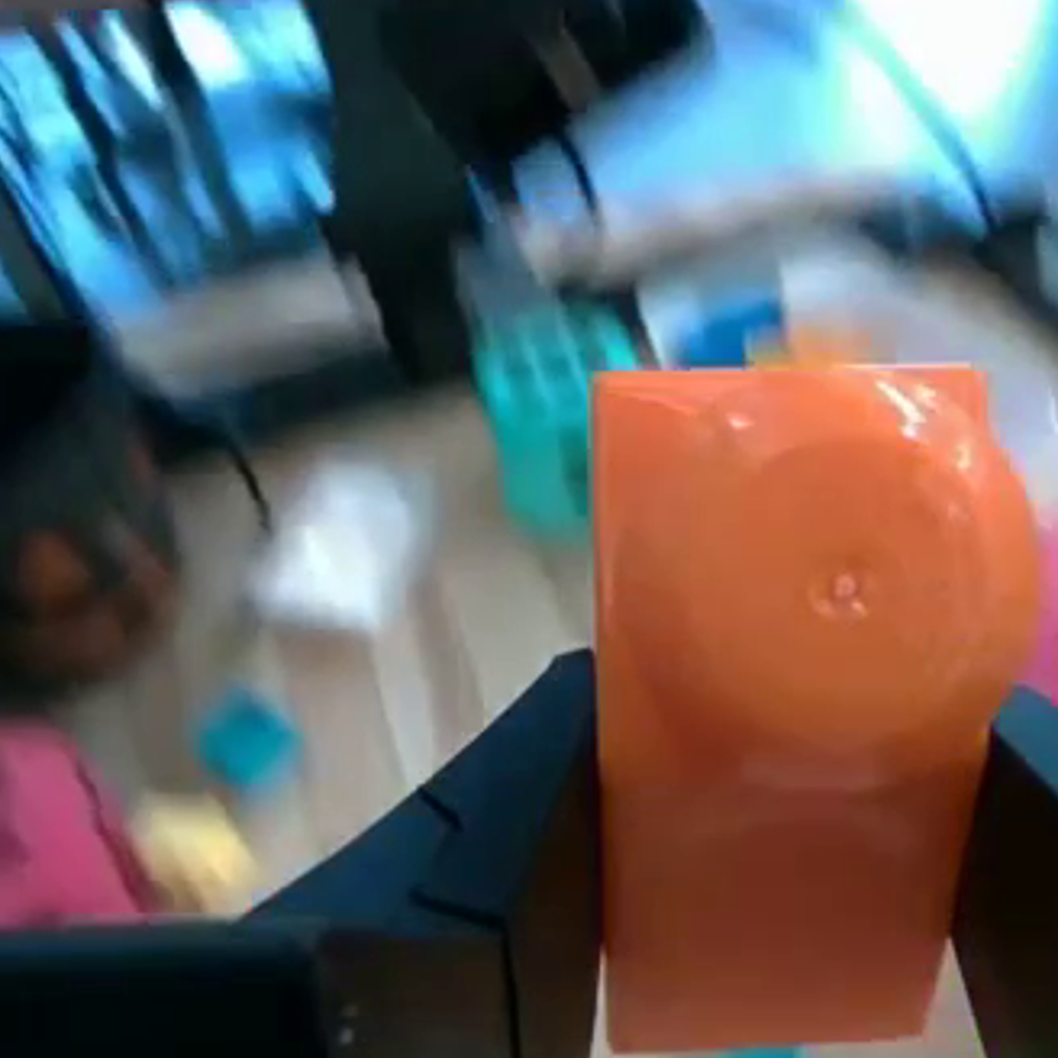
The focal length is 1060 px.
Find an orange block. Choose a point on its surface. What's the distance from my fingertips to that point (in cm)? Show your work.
Where the fingertips would meet: at (788, 711), depth ~ 10.9 cm
Orange block: at (808, 508), depth ~ 7.3 cm
Ahead = object depth - fingertip depth = 7.3 - 10.9 = -3.6 cm
Right of the fingertips ~ -0.2 cm
Down from the fingertips ~ -2.0 cm
Straight-line distance = sqrt(ahead**2 + right**2 + down**2) = sqrt((-3.6)**2 + (-0.2)**2 + (-2.0)**2) = 4.1 cm
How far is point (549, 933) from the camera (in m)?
0.07
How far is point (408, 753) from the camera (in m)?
0.47
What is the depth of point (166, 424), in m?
0.59
